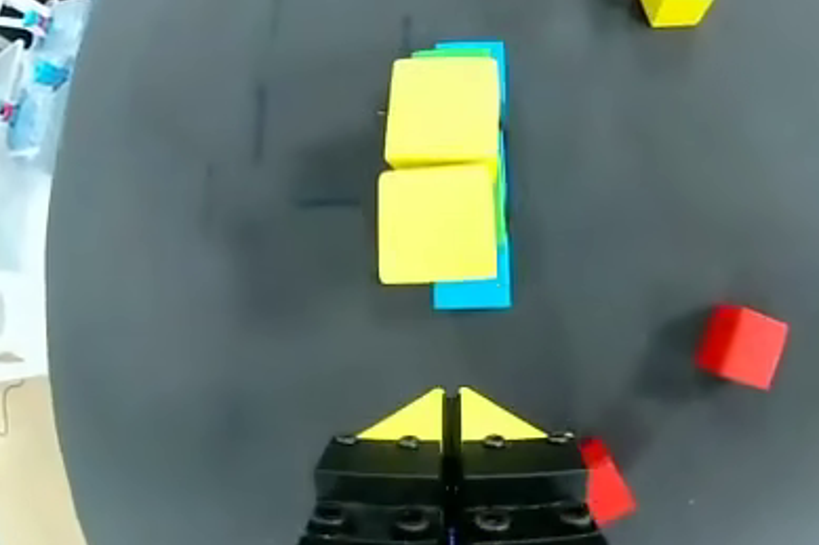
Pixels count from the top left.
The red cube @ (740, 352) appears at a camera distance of 6 inches.
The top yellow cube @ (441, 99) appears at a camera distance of 5 inches.
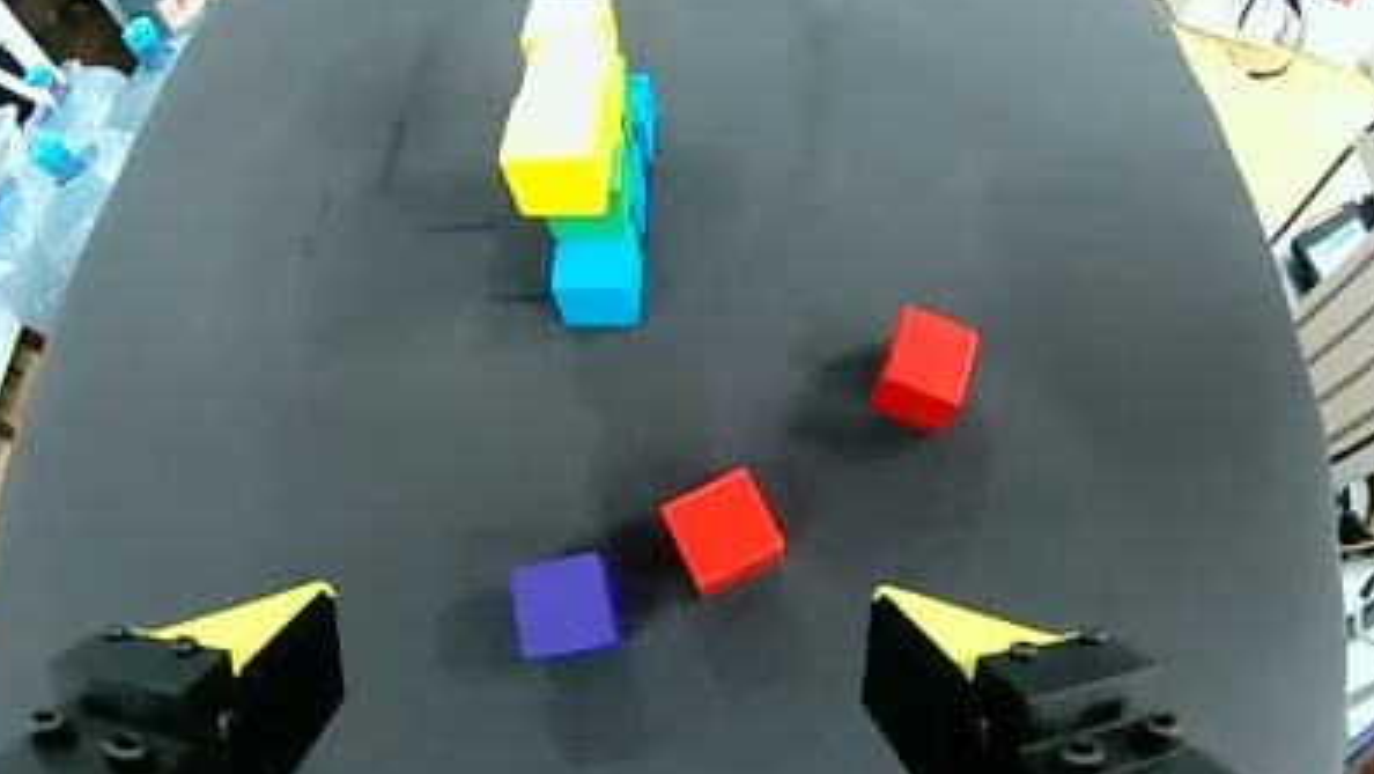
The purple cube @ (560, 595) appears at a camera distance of 9 inches.
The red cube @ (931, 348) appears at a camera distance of 9 inches.
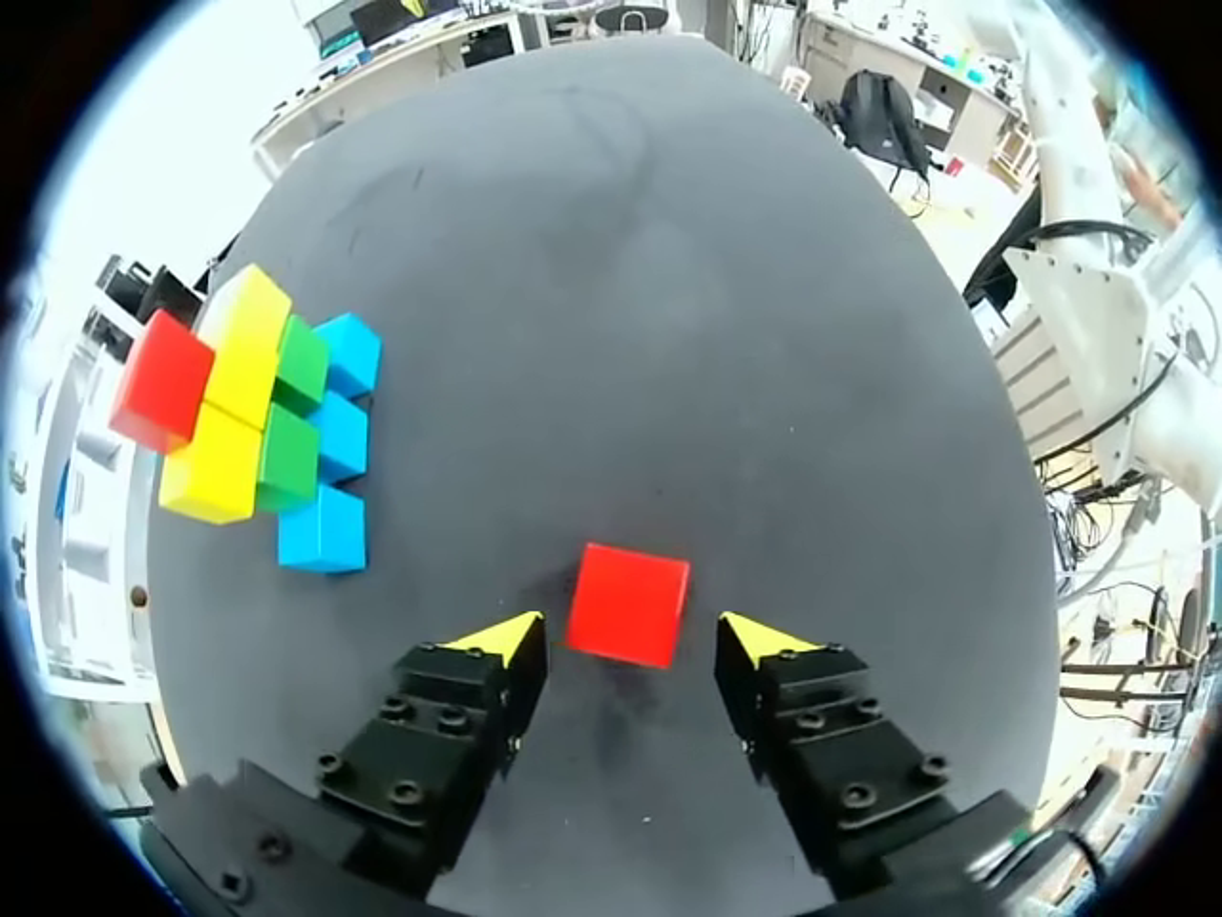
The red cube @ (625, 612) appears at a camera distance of 4 inches.
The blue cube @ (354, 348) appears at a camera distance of 6 inches.
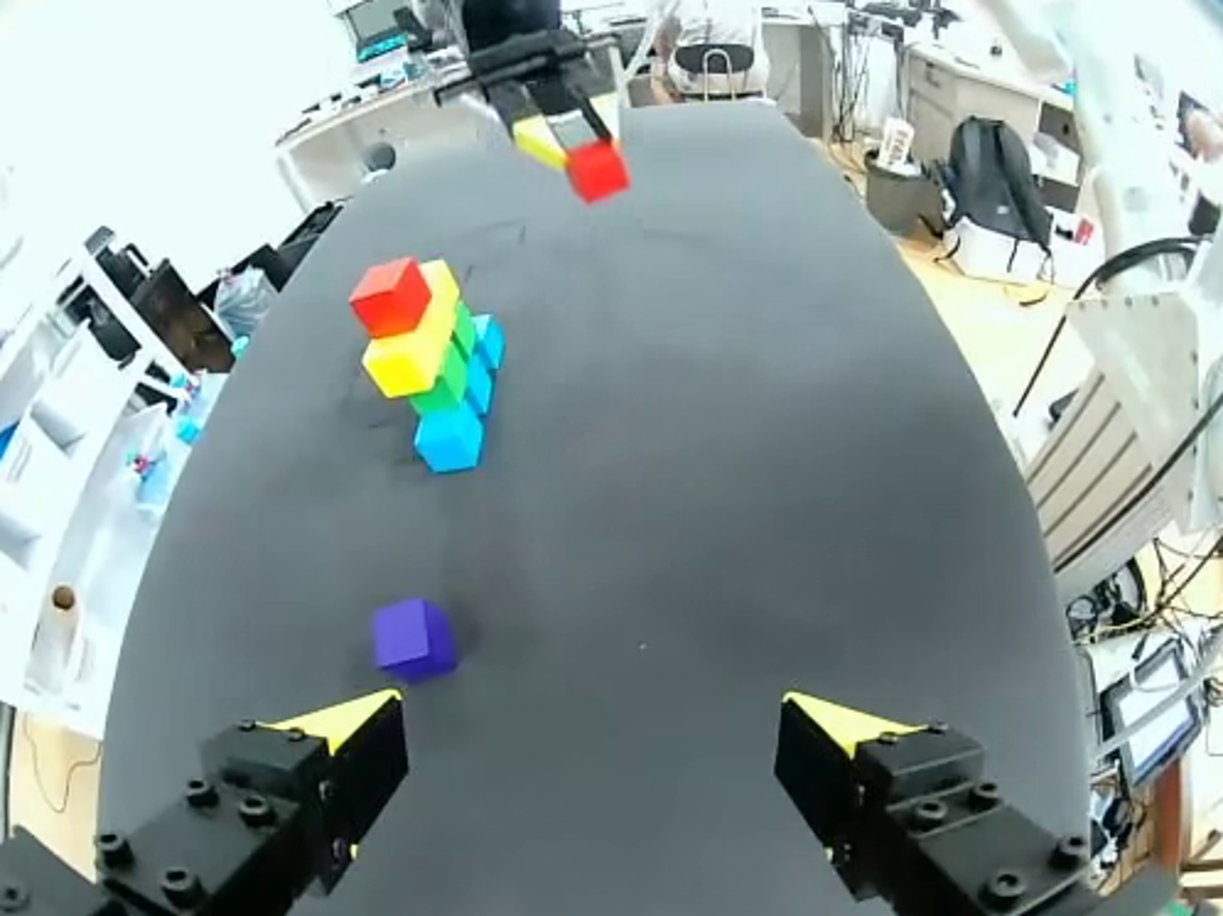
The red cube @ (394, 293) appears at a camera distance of 9 inches.
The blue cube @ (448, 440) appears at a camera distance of 12 inches.
